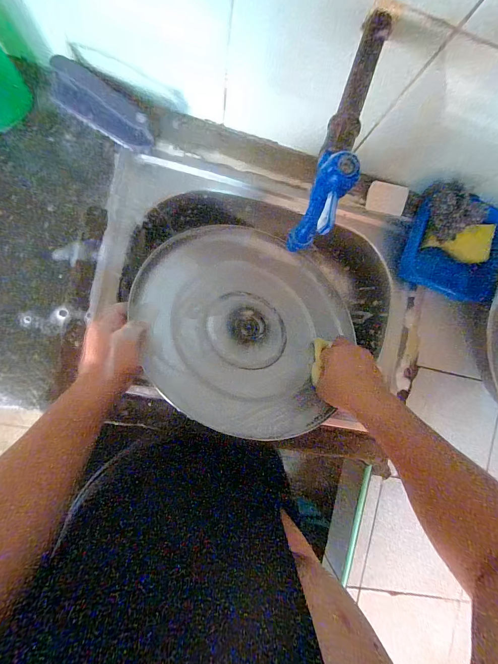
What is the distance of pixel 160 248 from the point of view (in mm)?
519

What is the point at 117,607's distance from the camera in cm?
33.3

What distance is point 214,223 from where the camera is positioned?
1.816 ft

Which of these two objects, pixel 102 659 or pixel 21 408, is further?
pixel 21 408

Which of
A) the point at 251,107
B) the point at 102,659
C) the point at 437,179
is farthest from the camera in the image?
the point at 437,179

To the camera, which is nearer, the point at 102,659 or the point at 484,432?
the point at 102,659

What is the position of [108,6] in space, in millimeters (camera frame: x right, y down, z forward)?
(-158, -365, 337)

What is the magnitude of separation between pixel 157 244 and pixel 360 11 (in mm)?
379

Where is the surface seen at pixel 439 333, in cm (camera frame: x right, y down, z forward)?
(33.8, 0.3, 53.4)

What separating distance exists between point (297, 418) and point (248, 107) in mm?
464

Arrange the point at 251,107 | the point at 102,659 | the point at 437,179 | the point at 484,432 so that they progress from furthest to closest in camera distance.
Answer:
1. the point at 484,432
2. the point at 437,179
3. the point at 251,107
4. the point at 102,659

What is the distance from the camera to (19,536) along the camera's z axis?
0.297 metres

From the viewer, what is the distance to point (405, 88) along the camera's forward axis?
1.096 ft

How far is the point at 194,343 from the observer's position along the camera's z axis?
492 millimetres

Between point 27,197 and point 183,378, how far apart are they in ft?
1.129

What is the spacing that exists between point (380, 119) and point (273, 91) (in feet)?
0.463

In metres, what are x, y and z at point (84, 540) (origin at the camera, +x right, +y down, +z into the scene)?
(-0.183, 0.233, 0.336)

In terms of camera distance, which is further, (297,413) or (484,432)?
(484,432)

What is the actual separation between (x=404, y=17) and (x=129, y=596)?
64.4 cm

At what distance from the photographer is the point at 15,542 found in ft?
0.962

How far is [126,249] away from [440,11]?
0.437 meters

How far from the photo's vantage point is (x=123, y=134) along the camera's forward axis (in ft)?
1.426

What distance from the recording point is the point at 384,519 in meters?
0.526
